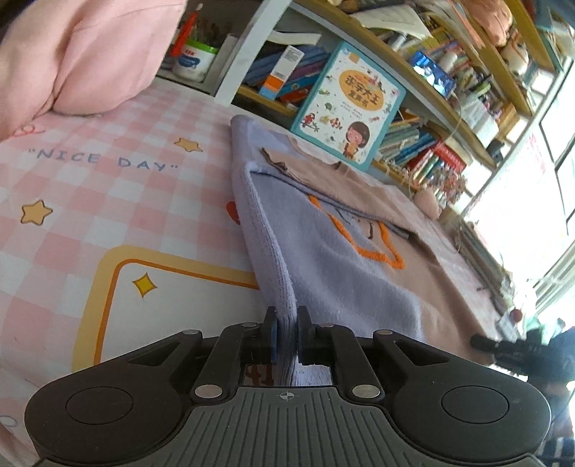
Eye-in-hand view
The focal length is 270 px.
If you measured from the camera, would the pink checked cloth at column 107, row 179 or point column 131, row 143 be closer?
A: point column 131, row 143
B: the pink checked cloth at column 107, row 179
B: the pink checked cloth at column 107, row 179

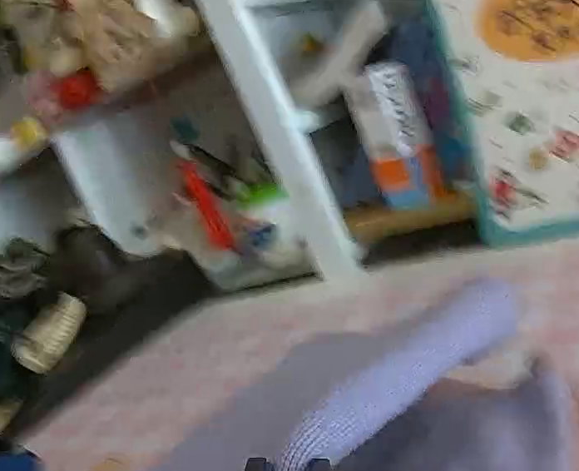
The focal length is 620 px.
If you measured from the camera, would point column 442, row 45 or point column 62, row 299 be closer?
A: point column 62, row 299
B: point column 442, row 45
B: point column 442, row 45

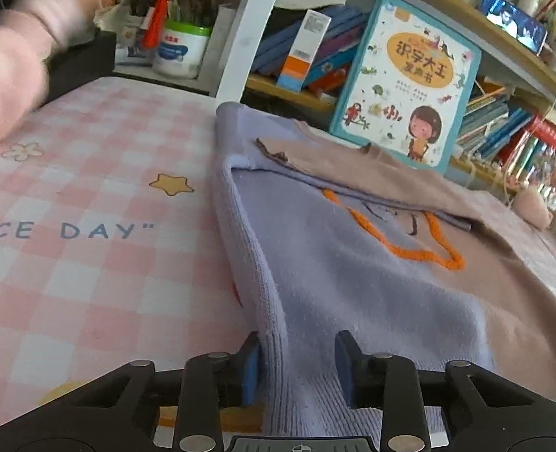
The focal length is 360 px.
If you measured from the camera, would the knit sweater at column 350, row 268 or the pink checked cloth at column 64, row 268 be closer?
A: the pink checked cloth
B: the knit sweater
A: the pink checked cloth

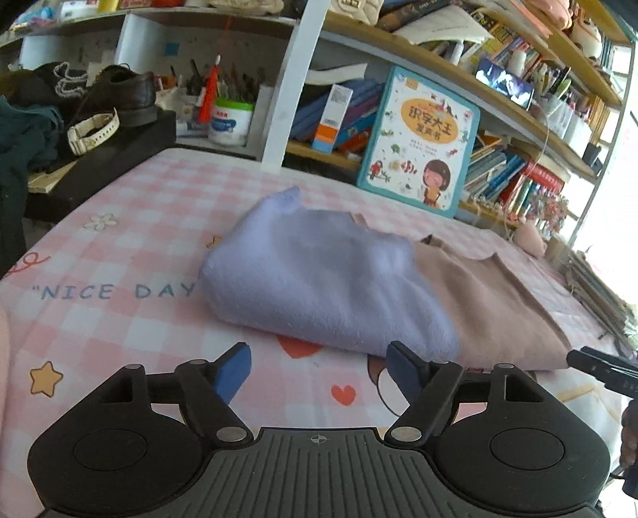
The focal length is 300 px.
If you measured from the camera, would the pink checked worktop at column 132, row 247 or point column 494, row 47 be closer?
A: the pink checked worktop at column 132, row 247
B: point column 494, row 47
A: the pink checked worktop at column 132, row 247

